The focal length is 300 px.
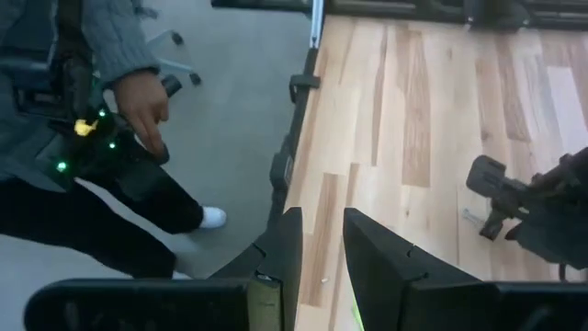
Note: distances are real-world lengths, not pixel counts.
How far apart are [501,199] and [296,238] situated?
15.04 inches

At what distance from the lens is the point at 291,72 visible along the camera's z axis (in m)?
1.748

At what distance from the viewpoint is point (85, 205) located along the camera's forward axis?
27.93 inches

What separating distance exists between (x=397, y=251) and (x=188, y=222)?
120.1cm

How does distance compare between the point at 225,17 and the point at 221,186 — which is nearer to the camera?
the point at 221,186

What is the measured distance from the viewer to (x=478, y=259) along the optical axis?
1.435 feet

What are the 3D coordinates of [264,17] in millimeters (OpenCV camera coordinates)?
(-206, -995, 1984)

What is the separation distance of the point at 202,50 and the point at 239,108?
0.552 meters

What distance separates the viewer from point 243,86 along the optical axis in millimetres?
1727

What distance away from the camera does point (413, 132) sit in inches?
21.22

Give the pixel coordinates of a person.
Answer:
(140, 99)

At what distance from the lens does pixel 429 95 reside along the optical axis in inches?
22.56

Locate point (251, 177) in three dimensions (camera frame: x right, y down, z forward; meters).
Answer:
(-0.214, 0.055, 1.466)

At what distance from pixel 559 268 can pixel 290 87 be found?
528mm

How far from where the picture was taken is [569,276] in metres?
0.419

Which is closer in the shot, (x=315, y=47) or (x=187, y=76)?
(x=315, y=47)

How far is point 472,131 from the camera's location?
53.1cm
